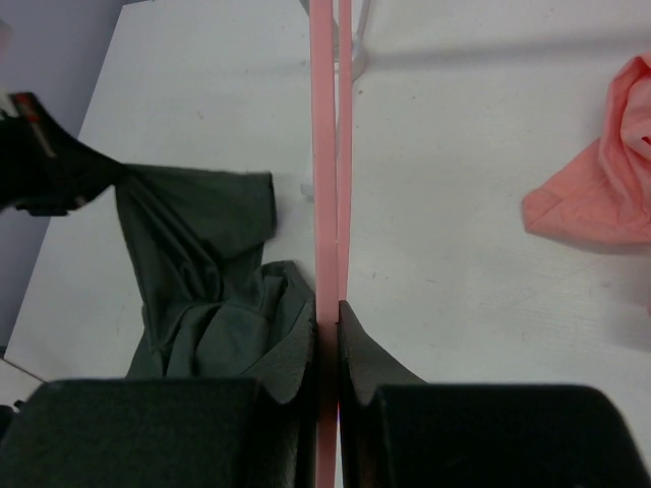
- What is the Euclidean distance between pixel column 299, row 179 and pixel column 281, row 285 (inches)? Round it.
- 5 in
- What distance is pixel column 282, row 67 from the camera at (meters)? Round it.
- 0.57 m
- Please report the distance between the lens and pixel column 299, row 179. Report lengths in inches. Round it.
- 20 in
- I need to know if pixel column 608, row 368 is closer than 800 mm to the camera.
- yes
